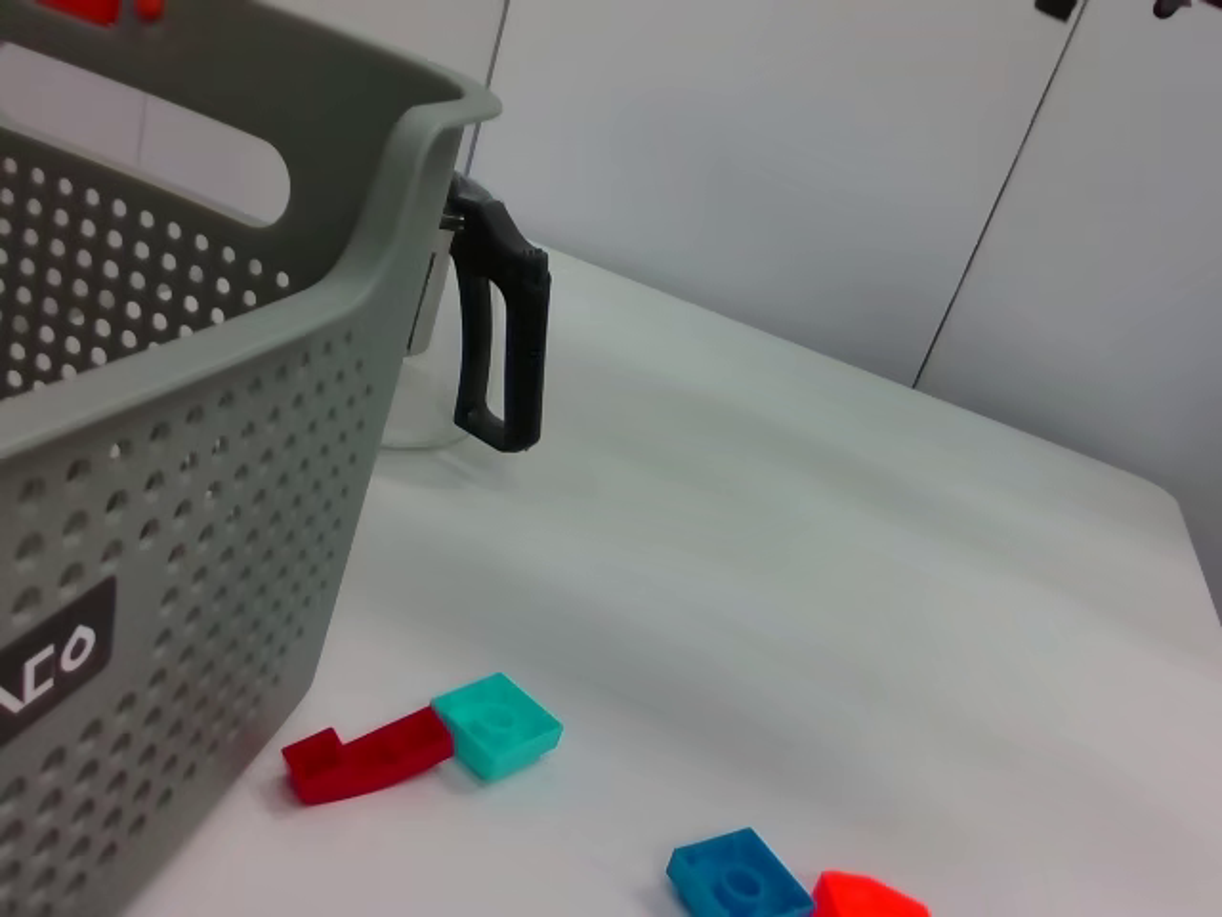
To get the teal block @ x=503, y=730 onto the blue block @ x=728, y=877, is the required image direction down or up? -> down
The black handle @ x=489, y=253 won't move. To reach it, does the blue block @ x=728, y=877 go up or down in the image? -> up
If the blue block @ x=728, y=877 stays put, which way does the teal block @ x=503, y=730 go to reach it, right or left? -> right
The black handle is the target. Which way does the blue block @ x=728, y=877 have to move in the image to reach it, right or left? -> left
